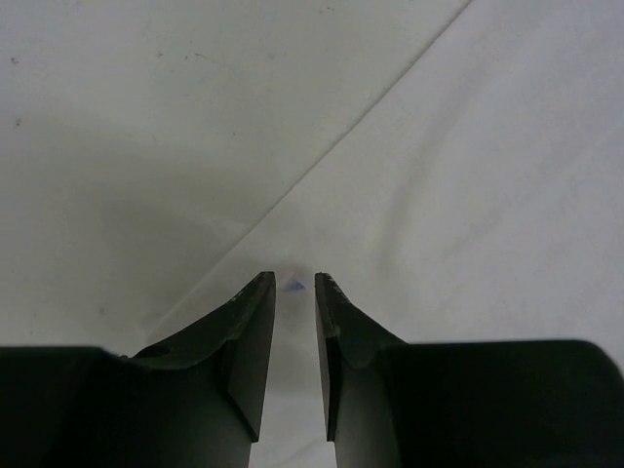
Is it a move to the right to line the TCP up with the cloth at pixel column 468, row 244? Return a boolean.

True

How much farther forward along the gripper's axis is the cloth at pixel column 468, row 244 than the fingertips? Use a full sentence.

In the gripper's forward direction, the gap from the tips to the cloth at pixel column 468, row 244 measures 2.5 centimeters.

